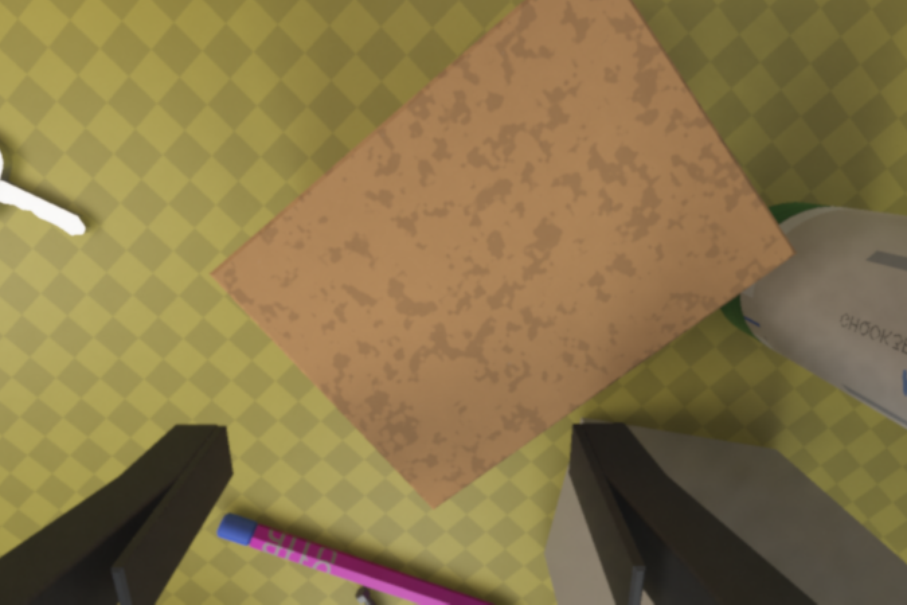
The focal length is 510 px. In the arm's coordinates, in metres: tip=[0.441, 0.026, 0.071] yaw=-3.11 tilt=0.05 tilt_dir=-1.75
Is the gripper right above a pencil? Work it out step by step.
Pencil: pixel (339, 563)
Going straight down, the gripper lands at: (413, 350)
Gap right in the image: about -0.026 m
Gap up in the image: about -0.076 m
Image right, in the arm's axes = (cos(yaw), sin(yaw)) = (cos(-3.11), sin(-3.11)) = (-1.000, -0.032)
Image up, in the arm's axes = (-sin(yaw), cos(yaw)) = (0.032, -1.000)
Move = gap right * image right + gap up * image up = -0.026 * (-1.000, -0.032) + (-0.076) * (0.032, -1.000) = (0.024, 0.077) m
Target = tip + move = (0.441, 0.026) + (0.024, 0.077) = (0.465, 0.103) m
Length of the move = sqrt(0.024^2 + 0.077^2) = 0.081 m
Lined up (within 0.02 m)? 0.081 >= 0.02, so no
